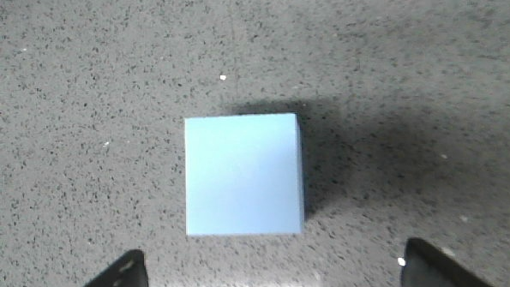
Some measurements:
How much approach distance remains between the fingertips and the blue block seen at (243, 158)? About 10.9 centimeters.
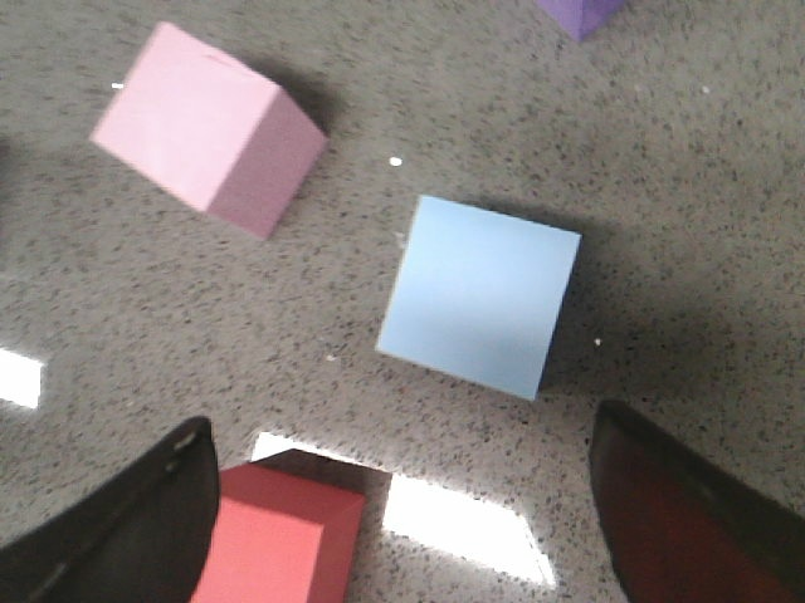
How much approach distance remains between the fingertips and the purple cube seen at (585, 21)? About 19.5 centimeters.
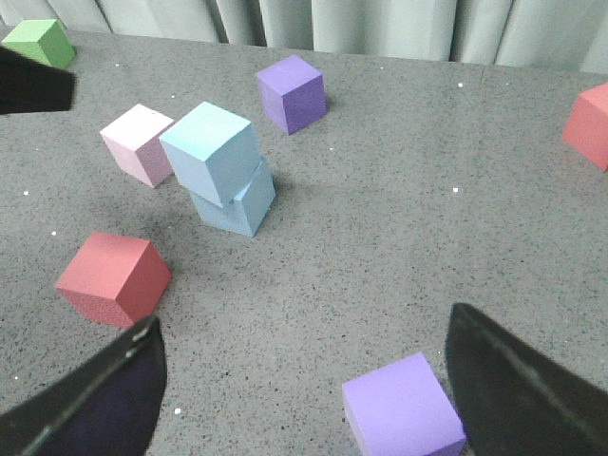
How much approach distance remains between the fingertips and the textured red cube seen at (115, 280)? About 25.0 centimeters.
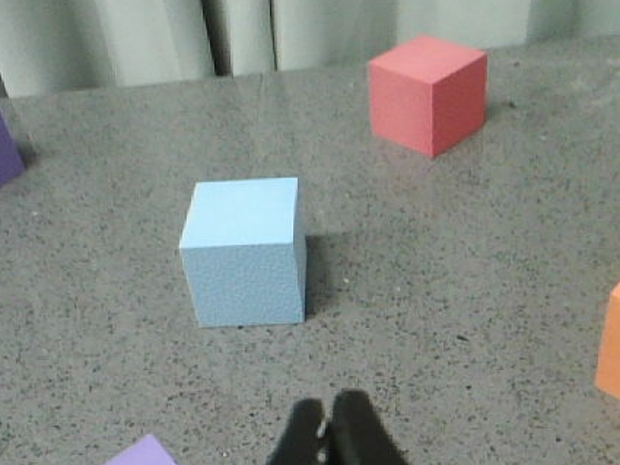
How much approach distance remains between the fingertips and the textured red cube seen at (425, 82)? About 40.3 centimeters.
